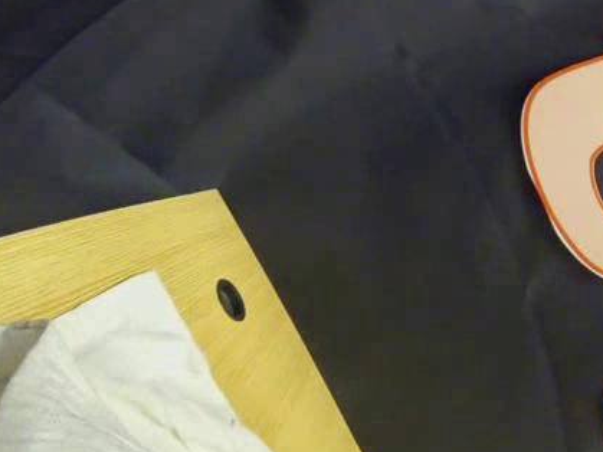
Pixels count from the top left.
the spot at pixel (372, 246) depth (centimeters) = 62.2
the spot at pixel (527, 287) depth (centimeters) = 54.5
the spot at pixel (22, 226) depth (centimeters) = 57.1
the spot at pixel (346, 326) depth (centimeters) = 66.6
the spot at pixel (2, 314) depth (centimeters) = 24.5
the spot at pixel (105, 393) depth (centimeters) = 28.0
